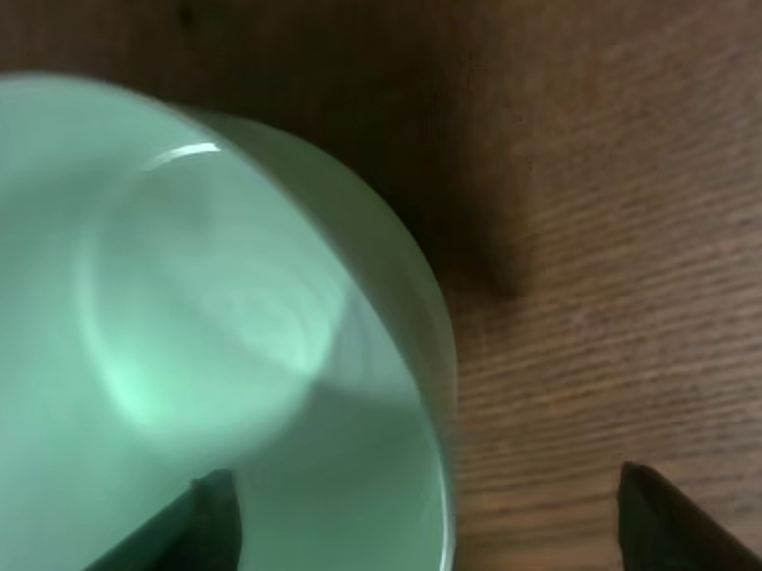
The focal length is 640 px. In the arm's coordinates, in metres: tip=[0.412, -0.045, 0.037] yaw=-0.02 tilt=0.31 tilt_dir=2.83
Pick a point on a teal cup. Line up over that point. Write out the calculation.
Teal cup: at (142, 311)
Going straight down, the gripper lands at: (477, 368)
Offset right in the picture ≈ -0.080 m
Offset up in the picture ≈ 0.004 m
Picture right, in the arm's axes = (cos(yaw), sin(yaw)) = (cos(-0.02), sin(-0.02)) = (1.000, -0.020)
Picture up, in the arm's axes = (-sin(yaw), cos(yaw)) = (0.020, 1.000)
Move = offset right · picture right + offset up · picture up = -0.080 · (1.000, -0.020) + 0.004 · (0.020, 1.000) = (-0.080, 0.006) m
New position = tip + move = (0.412, -0.045) + (-0.080, 0.006) = (0.332, -0.039) m
Length of the move = √((-0.080)² + 0.006²) = 0.080 m
Lined up before moving (within 0.02 m)? 0.080 ≥ 0.02, so no
